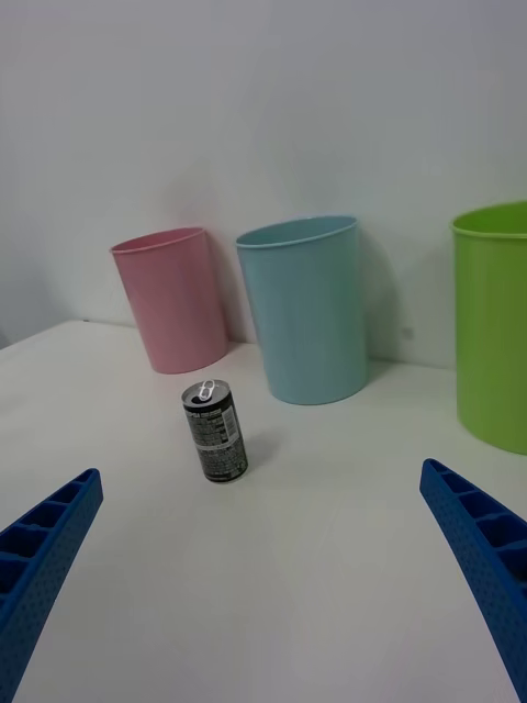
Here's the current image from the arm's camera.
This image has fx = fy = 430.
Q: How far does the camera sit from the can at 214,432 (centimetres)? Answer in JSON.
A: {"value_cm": 44.7}
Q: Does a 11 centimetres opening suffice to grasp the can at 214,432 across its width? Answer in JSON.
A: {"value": true}
